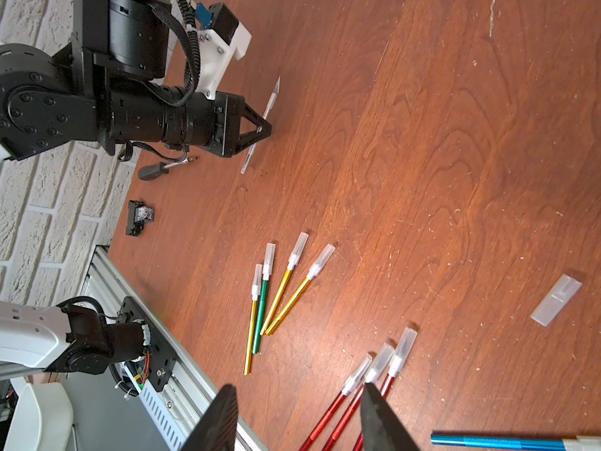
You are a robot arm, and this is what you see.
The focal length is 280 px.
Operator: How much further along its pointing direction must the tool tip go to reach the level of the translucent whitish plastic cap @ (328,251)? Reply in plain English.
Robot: The translucent whitish plastic cap @ (328,251): 0.233 m.
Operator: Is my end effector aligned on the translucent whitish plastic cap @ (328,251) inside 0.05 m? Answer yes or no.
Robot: No.
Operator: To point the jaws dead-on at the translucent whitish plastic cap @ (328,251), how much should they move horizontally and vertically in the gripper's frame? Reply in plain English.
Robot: Go 0.032 m right and 0.072 m down.
